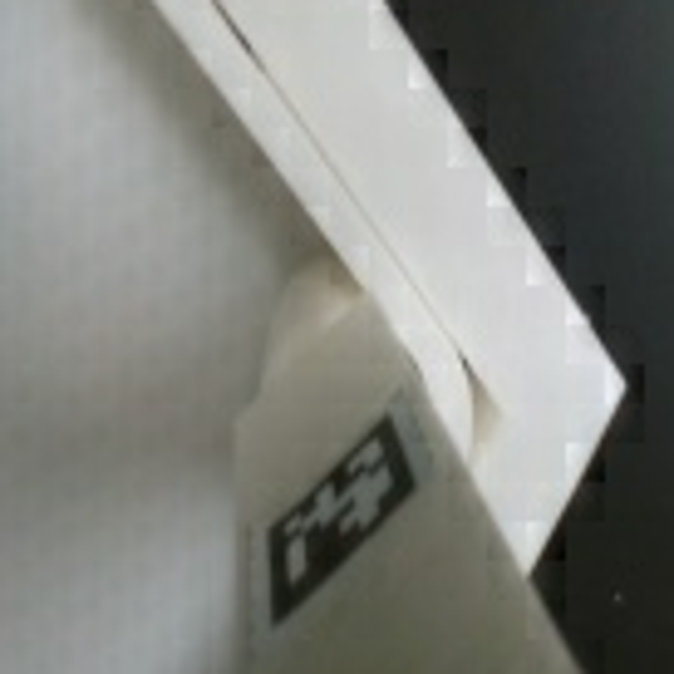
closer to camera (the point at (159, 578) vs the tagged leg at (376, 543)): the tagged leg at (376, 543)
